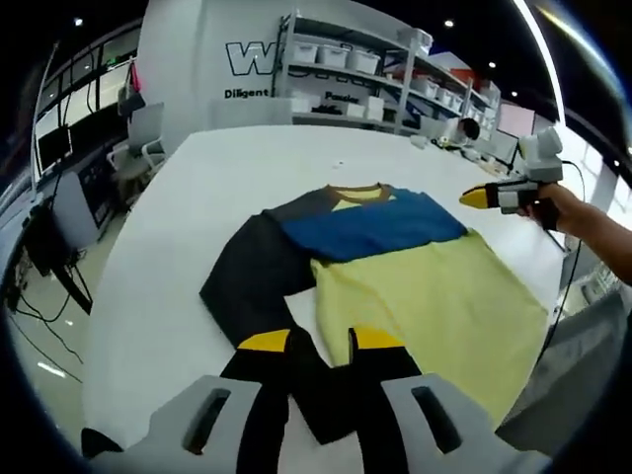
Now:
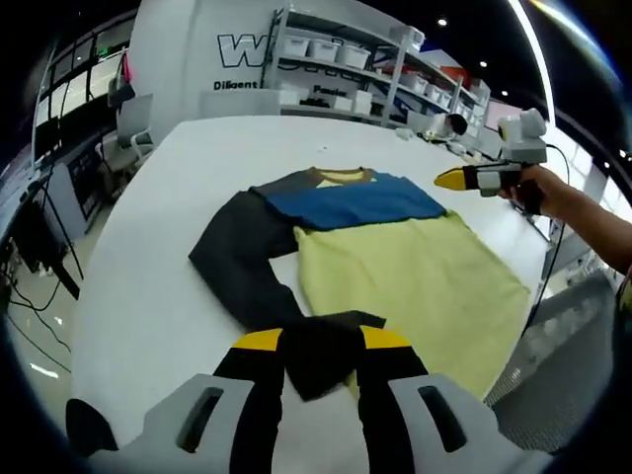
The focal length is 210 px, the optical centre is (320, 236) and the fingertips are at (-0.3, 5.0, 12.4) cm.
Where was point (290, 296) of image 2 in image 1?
[309, 341]
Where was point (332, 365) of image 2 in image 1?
[345, 408]
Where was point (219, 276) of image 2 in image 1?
[232, 318]
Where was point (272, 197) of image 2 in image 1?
[286, 222]
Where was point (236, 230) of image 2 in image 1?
[249, 262]
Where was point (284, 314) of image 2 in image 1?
[301, 361]
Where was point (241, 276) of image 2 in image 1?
[255, 316]
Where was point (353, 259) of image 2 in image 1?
[371, 292]
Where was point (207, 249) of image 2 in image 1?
[219, 284]
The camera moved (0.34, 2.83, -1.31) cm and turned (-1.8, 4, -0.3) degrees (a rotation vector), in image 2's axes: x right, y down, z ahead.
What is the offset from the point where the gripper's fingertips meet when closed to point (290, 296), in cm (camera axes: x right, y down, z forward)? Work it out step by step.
In image 1: (309, 341)
Lens distortion: too large to triangulate
Depth by eye ≈ 17.4 cm
Right of the camera ≈ -2.6 cm
Down from the camera ≈ 5.2 cm
From the fingertips = (right, down, depth) - fingertips = (-2.6, 5.2, 17.4) - (-0.3, 5.0, 12.4) = (-2.3, 0.2, 5.0) cm
Is that point where the fingertips would close? no
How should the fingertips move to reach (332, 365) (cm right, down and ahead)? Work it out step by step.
In image 1: (345, 408)
Lens distortion: too large to triangulate
Depth by eye ≈ 12.5 cm
Right of the camera ≈ 0.9 cm
Down from the camera ≈ 8.8 cm
From the fingertips = (right, down, depth) - fingertips = (0.9, 8.8, 12.5) - (-0.3, 5.0, 12.4) = (1.2, 3.8, 0.1) cm
Is that point where the fingertips would close? no
